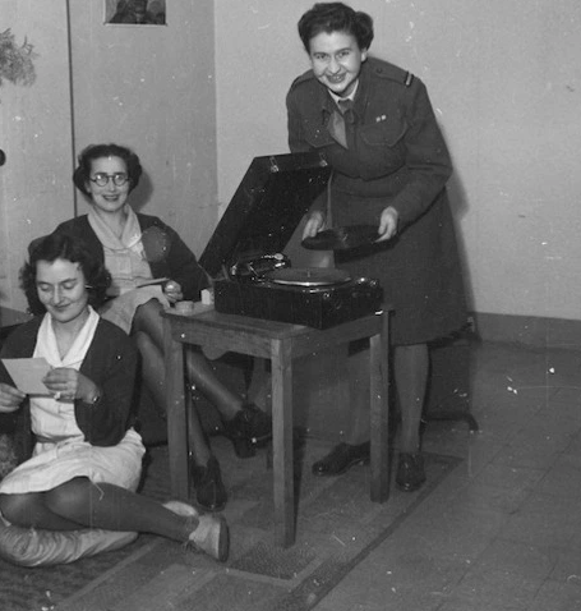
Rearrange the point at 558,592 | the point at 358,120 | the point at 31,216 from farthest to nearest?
1. the point at 31,216
2. the point at 358,120
3. the point at 558,592

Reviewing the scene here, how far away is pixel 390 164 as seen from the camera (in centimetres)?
324

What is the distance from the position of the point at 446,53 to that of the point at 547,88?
0.51m

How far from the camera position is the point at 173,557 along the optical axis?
2847 mm

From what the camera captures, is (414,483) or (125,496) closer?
(125,496)

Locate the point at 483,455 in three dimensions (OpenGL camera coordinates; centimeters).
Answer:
(67, -52, -360)

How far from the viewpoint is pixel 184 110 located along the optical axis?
4416 millimetres

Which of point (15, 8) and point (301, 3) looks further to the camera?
point (301, 3)

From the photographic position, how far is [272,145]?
4626 millimetres

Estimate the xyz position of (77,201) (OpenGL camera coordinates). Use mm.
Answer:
(-837, 408, -4044)

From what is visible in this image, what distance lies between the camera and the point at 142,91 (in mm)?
4202

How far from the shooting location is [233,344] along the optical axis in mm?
2853

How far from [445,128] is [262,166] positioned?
2.54 metres

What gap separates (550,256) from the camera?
4.99 m

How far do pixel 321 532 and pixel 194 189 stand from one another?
1983 millimetres

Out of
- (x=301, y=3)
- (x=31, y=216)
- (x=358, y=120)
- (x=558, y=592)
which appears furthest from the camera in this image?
(x=301, y=3)

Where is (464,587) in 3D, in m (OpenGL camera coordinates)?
(0.44, -0.71, -2.66)

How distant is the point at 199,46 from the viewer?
14.5 feet

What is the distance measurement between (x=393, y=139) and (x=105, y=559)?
4.92 feet

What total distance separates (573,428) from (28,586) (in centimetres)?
206

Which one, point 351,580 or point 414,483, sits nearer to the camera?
point 351,580

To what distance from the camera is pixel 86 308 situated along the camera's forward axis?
298cm

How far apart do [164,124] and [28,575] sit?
215cm
